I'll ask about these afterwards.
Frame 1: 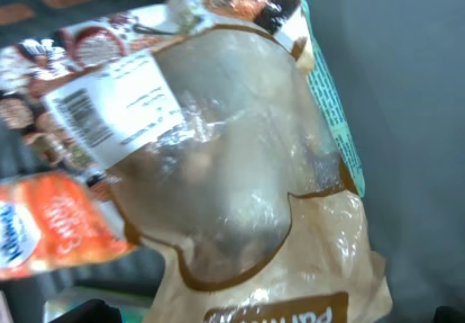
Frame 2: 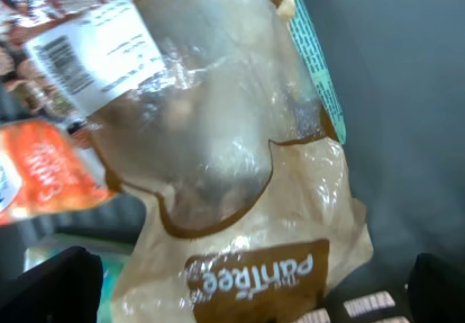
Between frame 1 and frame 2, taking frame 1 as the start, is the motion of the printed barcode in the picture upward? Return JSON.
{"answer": "yes"}
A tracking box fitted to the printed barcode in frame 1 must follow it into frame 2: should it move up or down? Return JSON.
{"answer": "up"}
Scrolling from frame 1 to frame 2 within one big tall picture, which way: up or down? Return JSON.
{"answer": "down"}
